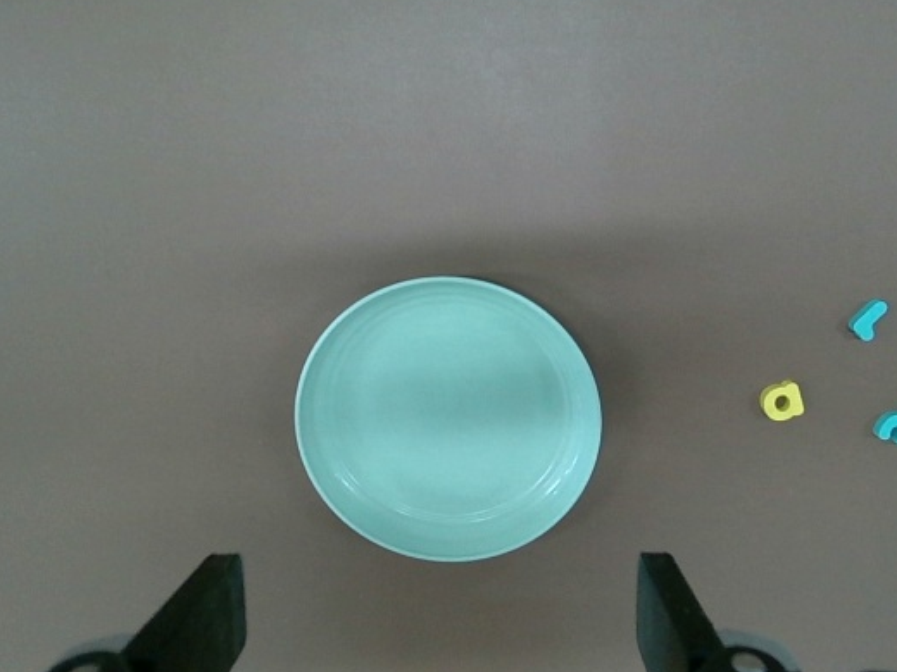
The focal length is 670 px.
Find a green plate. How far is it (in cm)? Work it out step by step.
Location: (451, 410)
Edge pixels: (295, 419), (601, 419)
Size in pixels = 601 - 295 = 306 px
Real size ≈ 19.6 cm
Depth = focal length · real size / size in pixels = 670 · 19.6 / 306 = 42.9 cm
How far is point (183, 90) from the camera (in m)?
0.406
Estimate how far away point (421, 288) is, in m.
0.418
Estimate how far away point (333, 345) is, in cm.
42.7
